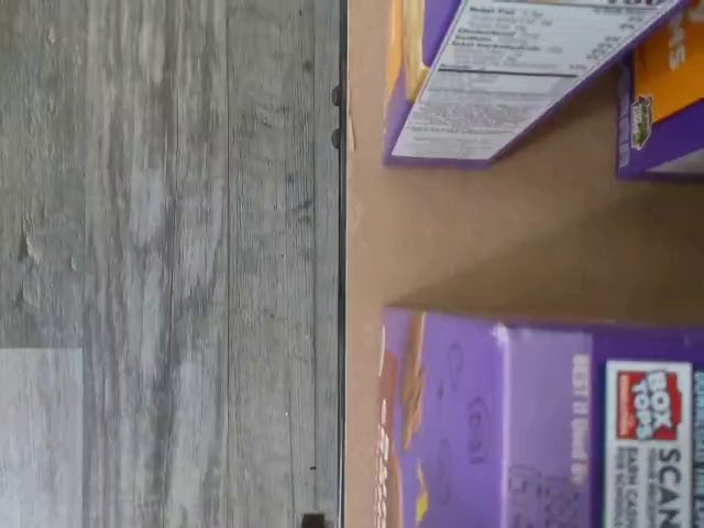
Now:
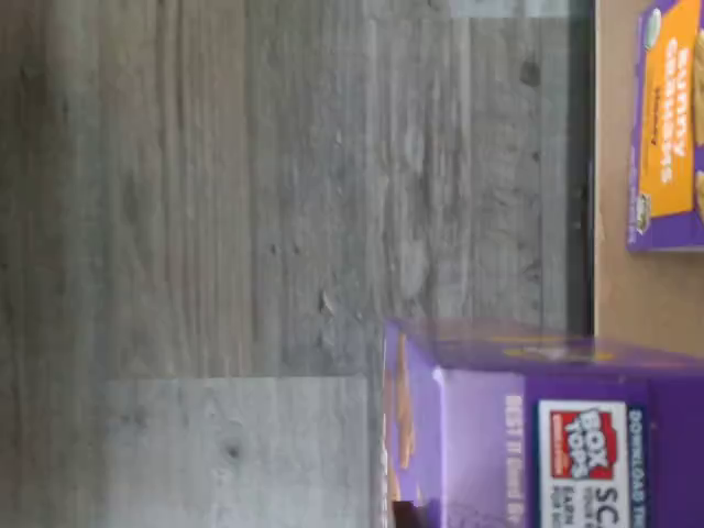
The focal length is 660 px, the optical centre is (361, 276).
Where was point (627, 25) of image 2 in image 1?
out of view
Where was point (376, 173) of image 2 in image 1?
[101, 80]
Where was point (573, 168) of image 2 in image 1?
hidden
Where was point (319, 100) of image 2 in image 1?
out of view
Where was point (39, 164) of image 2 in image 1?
out of view
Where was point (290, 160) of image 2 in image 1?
out of view
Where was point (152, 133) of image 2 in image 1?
out of view
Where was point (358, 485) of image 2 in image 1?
[68, 491]
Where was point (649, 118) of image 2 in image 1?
out of view
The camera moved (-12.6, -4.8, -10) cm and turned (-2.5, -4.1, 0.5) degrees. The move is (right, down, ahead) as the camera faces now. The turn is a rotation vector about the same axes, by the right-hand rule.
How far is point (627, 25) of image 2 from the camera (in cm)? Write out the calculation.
Same point in image 1: out of view, so can't triangulate
Estimated depth ≈ 39.1 cm
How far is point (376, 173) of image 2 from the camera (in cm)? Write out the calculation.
Same point in image 1: (101, 80)
Lens distortion: small
Without the rotation = (101, 80) rotated by (2.5, 4.1, -0.5) degrees = (149, 56)
Shift in x = 149 − 376 = -227 px
Pixels from centre = 149 − 361 = -212 px
Depth = (focal length × move right − pixels from centre × move ahead) / shift = (660 × (-12.6) − (-212) × (-10)) / (-227) = (-8316 − 2120) / (-227) = -10436 / (-227) = 46.0 cm
